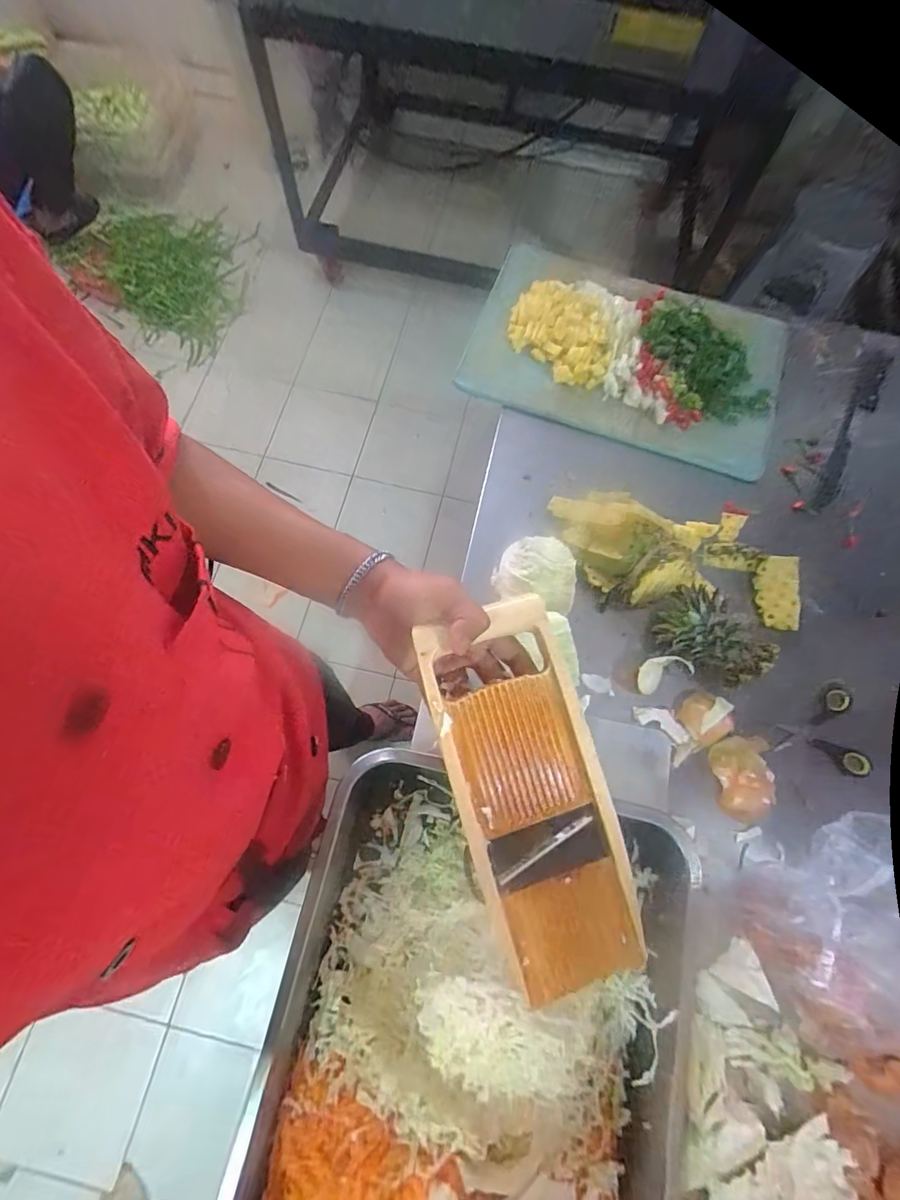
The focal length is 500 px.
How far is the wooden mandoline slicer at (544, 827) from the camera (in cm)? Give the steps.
Opposite edges: (487, 607), (599, 979)
Physical size parallel to the image plane ≈ 27.9 cm
Size in pixels = sqrt((599 - 487)^2 + (979 - 607)^2) = 388 px
Depth = focal length * physical size / size in pixels = 500 * 27.9 / 388 = 36.0 cm
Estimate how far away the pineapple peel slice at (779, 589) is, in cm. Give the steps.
Opposite edges: (775, 555), (778, 631)
Physical size parallel to the image plane ≈ 9.3 cm
Size in pixels = sqrt((778 - 775)^2 + (631 - 555)^2) = 76 px
Depth = focal length * physical size / size in pixels = 500 * 9.3 / 76 = 61.2 cm
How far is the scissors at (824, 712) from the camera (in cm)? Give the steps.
Opposite edges: (770, 751), (862, 752)
Physical size parallel to the image plane ≈ 10.6 cm
Size in pixels = sqrt((862 - 770)^2 + (752 - 751)^2) = 92 px
Depth = focal length * physical size / size in pixels = 500 * 10.6 / 92 = 57.6 cm
